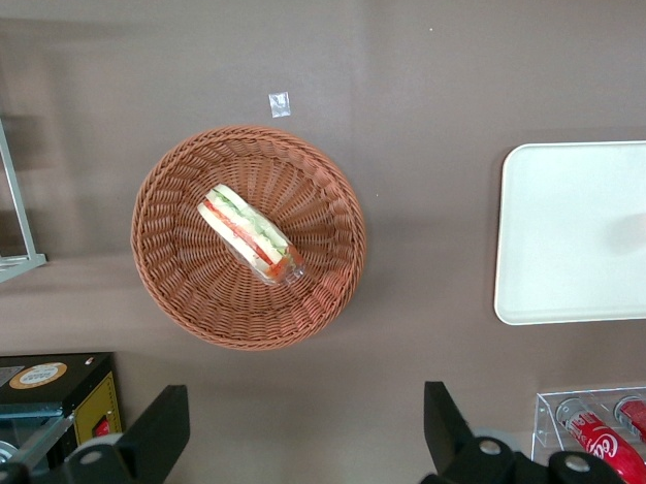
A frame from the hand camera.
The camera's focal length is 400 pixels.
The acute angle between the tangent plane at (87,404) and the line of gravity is 4°.
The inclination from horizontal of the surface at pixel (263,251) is 28°.
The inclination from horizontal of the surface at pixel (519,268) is 1°.
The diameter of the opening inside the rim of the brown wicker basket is 274 millimetres.
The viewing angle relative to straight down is 13°.
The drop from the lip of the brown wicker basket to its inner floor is 46 millimetres.
